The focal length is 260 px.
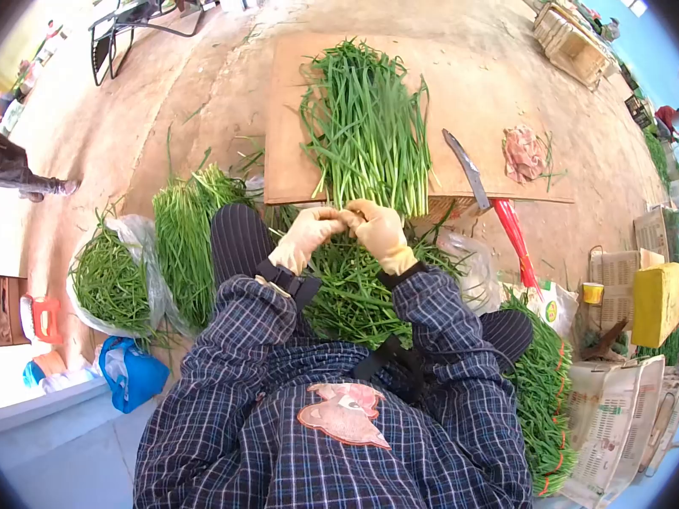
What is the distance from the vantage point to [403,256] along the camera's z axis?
37.7cm

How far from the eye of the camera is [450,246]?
746 millimetres

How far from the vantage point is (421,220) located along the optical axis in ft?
2.259

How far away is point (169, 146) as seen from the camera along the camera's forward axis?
93.7 centimetres

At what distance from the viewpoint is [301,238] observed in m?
0.388

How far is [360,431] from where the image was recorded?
192mm

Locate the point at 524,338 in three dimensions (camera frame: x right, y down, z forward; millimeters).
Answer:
(374, 169, 406)

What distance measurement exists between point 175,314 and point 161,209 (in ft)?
1.282

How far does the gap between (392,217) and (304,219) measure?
0.463ft

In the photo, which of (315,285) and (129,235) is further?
(129,235)

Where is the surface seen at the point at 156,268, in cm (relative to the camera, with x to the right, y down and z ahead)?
(-68.4, 5.1, 79.8)

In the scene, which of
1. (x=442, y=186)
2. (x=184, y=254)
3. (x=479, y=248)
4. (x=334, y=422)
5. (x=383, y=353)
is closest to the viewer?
(x=334, y=422)

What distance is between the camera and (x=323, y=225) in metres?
0.407

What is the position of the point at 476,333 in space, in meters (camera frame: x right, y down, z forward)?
(0.203, 0.115, 0.334)

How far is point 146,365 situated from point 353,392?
0.965 m

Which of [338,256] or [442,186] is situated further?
[338,256]

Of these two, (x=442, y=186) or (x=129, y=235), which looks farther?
(x=129, y=235)

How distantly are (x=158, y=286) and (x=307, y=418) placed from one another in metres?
0.869

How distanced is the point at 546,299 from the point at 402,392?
1.027m

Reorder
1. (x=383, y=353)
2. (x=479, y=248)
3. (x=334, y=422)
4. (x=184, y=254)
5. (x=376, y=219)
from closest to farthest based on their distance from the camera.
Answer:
(x=334, y=422) < (x=376, y=219) < (x=383, y=353) < (x=479, y=248) < (x=184, y=254)

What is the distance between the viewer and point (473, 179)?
54.1 centimetres

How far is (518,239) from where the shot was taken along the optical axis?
552 millimetres

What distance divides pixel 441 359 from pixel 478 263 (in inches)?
17.01
